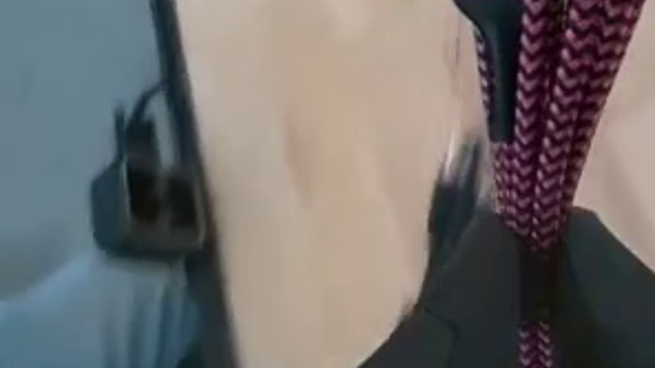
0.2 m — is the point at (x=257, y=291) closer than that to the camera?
no

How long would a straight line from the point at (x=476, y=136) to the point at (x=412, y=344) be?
24.3 cm

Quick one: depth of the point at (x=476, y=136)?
30.0 cm

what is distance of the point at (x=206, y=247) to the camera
38.8 cm

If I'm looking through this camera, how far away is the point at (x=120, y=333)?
85.5 cm

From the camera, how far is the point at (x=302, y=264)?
34.7 cm

